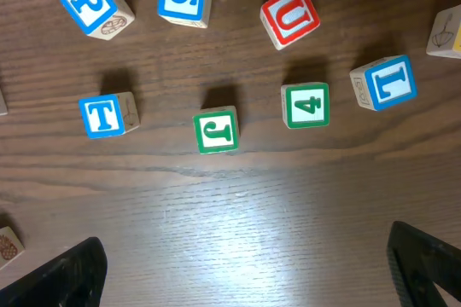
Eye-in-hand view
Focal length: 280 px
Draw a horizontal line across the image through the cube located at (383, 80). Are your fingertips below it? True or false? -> true
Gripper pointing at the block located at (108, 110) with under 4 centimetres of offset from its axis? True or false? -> false
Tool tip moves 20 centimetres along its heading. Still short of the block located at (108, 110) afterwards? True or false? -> false
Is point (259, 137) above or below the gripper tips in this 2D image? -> above
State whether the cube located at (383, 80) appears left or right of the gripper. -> right
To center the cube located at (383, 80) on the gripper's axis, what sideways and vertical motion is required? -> 9.8 centimetres right, then 3.8 centimetres up
